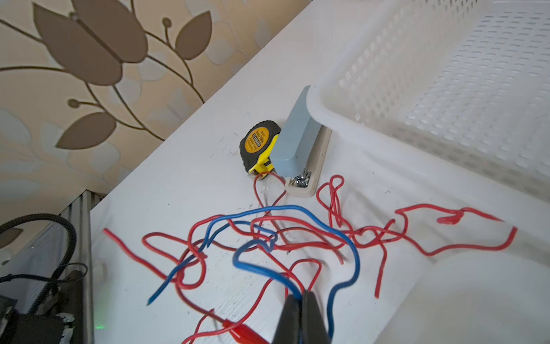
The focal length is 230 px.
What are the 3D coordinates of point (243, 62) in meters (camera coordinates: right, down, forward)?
(-0.078, -0.269, 0.617)

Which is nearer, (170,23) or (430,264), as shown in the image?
(430,264)

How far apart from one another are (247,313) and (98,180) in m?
0.51

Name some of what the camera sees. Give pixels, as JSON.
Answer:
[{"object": "blue strand", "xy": [295, 207]}]

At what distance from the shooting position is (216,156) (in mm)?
417

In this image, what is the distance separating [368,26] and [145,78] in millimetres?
479

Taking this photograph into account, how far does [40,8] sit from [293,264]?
1.780 feet

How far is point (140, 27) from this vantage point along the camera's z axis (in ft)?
1.59

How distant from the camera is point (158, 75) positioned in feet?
1.76

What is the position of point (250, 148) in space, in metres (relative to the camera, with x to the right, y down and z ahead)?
(-0.032, -0.031, 0.330)

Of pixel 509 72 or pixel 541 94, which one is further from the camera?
pixel 509 72

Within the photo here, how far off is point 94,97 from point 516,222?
0.64 meters

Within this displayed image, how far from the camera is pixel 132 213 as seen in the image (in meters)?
0.45

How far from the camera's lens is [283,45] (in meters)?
0.51

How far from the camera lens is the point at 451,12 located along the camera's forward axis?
0.27 metres

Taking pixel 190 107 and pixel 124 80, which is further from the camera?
pixel 190 107

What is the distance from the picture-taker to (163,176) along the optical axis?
1.521 ft

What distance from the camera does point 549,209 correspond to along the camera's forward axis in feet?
0.31
